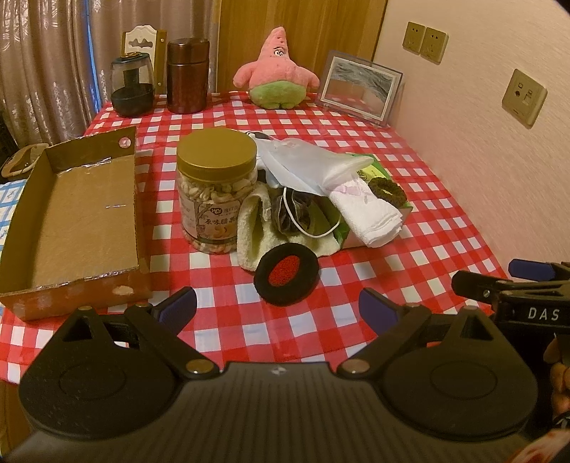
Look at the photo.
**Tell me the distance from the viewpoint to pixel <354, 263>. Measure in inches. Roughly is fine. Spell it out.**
Fourteen inches.

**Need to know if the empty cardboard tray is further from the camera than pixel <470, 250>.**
No.

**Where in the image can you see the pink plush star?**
<276, 71>

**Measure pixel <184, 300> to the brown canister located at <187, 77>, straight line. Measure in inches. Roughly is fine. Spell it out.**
Twenty-five inches.

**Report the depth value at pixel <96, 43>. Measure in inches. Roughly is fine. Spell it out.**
Forty inches.

